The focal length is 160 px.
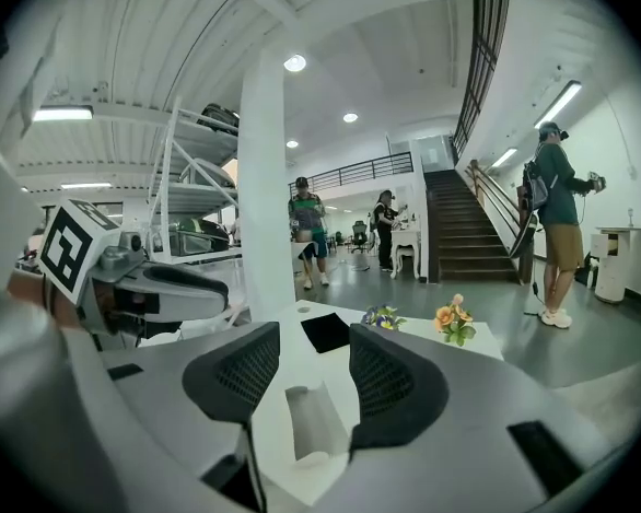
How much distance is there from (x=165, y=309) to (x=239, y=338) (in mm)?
104

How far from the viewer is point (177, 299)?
0.117 meters

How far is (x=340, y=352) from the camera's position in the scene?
437 millimetres

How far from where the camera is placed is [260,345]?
3.16 inches

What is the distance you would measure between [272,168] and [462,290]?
2.422 m

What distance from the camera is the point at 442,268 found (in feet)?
7.320

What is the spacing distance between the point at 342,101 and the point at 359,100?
47.1 cm

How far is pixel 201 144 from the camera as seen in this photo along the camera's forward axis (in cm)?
92.9

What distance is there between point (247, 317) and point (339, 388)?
102.3 cm

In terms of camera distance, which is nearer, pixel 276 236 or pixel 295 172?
pixel 276 236

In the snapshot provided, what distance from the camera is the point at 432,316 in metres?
1.359

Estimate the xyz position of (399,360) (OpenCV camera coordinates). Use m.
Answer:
(0.036, 0.047, 0.065)

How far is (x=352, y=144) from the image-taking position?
572.9 cm

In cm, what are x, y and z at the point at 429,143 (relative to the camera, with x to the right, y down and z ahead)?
(371.6, -371.8, 429.4)

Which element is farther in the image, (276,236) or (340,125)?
(340,125)

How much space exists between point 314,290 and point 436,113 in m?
6.288

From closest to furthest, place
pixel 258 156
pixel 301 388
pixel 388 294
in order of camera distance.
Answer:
pixel 301 388 < pixel 258 156 < pixel 388 294

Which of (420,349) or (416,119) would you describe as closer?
(420,349)

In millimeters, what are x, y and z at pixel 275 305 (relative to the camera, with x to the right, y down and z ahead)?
(-291, 321, 1032)

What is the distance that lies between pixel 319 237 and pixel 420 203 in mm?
1525

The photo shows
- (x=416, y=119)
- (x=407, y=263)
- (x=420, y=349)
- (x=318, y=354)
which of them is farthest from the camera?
(x=416, y=119)

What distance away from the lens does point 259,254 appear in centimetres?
93.8

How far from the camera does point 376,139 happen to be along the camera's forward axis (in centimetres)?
529.0
